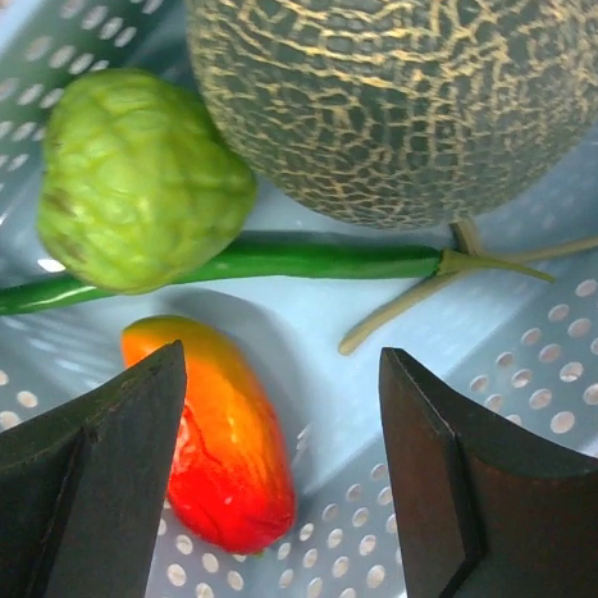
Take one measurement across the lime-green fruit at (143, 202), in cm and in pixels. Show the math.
True span: about 6.4 cm
Endpoints: (64, 93), (191, 269)
Span in pixels = sqrt((191 - 64)^2 + (269 - 93)^2) = 217 px
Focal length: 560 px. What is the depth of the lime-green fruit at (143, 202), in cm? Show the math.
Distance = focal length * true span / span in pixels = 560 * 6.4 / 217 = 16.5 cm
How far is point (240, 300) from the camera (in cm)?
24.2
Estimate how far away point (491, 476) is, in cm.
6.2
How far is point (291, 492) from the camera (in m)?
0.24
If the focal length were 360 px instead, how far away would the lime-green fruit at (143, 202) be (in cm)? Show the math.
Distance = focal length * true span / span in pixels = 360 * 6.4 / 217 = 10.6 cm
